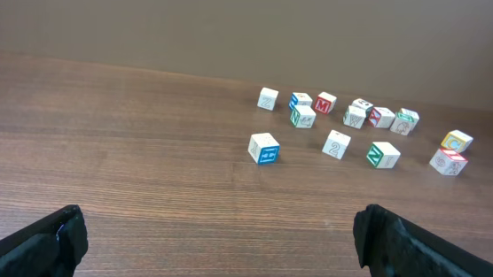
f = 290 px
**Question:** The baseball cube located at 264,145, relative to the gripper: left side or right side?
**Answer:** Right, judging by the image.

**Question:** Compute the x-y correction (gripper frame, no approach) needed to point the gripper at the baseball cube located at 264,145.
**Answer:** Move the gripper 2.1 inches to the right and 5.2 inches down.

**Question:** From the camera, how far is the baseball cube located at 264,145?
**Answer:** I'd say 15.3 inches.

